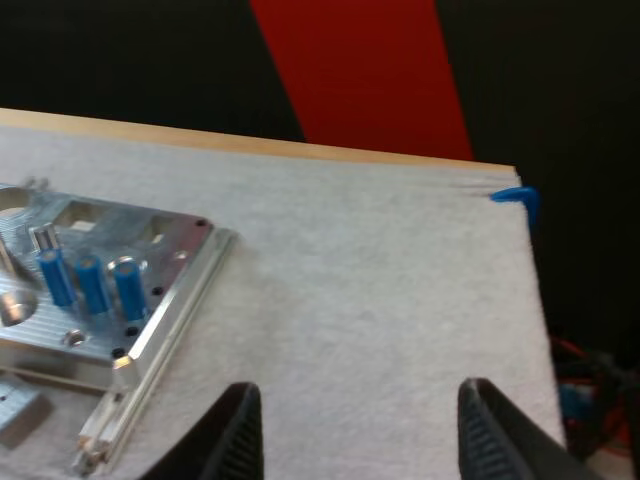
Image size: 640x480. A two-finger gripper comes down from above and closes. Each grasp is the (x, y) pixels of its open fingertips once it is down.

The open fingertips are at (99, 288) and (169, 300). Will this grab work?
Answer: No

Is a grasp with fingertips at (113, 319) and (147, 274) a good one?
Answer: Yes

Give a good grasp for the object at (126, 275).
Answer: [[117, 326], [146, 270]]

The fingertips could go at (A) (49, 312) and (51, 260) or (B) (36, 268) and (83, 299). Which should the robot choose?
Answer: A

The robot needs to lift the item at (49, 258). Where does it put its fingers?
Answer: [[44, 312], [68, 255]]

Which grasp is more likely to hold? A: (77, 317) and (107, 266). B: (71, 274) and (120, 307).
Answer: A

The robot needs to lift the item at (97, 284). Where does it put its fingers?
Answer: [[79, 311], [109, 271]]

